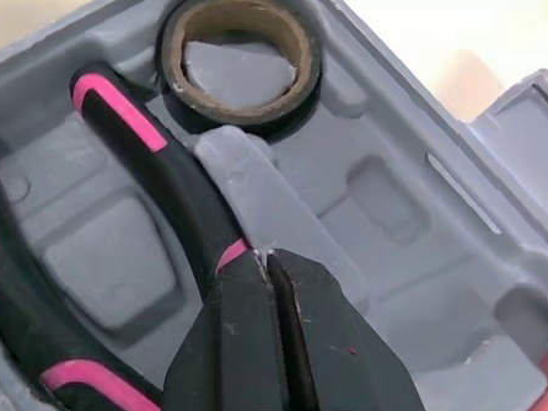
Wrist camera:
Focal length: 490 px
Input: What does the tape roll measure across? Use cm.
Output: 3.8
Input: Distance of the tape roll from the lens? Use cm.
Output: 11.7
